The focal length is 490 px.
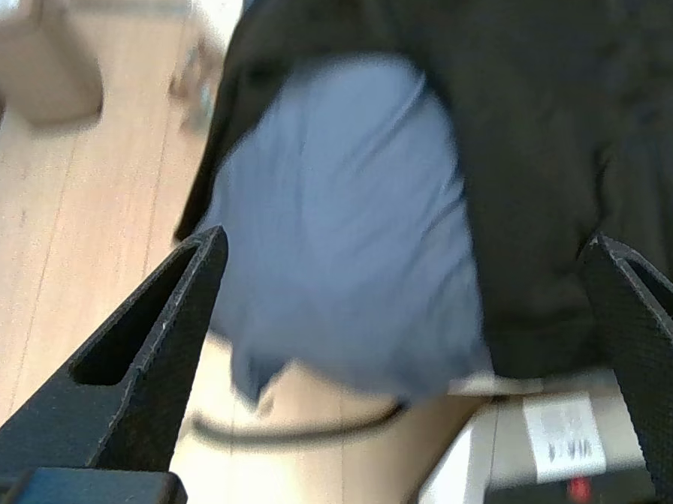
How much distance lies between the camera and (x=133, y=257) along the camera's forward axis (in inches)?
43.33

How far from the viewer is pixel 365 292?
0.40 meters

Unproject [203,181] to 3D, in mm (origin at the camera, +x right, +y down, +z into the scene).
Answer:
(-123, -66, 464)

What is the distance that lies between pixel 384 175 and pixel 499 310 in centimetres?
14.2

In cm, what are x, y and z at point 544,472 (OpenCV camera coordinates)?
(27.0, 28.6, 60.8)

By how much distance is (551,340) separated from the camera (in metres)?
0.38

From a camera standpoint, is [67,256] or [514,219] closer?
[514,219]

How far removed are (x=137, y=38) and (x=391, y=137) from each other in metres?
1.22

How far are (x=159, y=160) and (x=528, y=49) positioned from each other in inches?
39.12

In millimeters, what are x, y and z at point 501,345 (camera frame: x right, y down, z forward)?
(134, 76, 385)

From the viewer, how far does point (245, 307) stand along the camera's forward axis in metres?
0.44

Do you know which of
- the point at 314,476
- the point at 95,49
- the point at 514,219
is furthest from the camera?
the point at 95,49

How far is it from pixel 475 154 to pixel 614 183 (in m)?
0.11

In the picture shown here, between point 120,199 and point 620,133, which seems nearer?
point 620,133

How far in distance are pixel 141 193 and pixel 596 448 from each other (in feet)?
3.46

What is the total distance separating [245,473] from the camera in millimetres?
943

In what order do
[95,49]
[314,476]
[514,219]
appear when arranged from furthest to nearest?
[95,49] > [314,476] > [514,219]

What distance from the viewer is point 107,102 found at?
50.13 inches

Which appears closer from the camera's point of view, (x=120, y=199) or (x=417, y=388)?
(x=417, y=388)

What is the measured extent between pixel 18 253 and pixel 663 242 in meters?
1.17

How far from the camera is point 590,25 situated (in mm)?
438

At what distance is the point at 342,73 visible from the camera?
1.345 feet

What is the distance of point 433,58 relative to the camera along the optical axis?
1.356 feet
